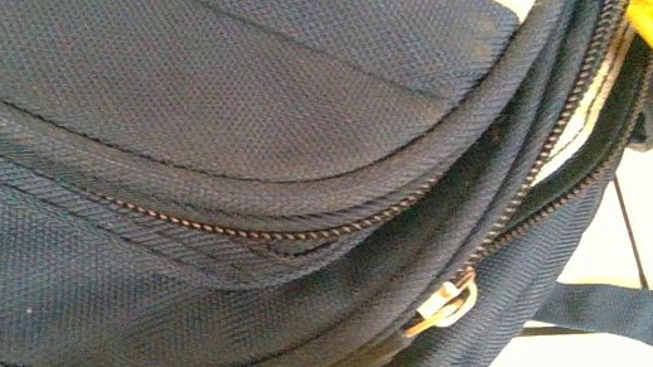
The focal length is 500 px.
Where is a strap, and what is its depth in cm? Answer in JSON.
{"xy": [649, 317], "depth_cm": 20.3}
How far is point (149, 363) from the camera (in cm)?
7.3
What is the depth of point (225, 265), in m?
0.072
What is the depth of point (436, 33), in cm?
7.4
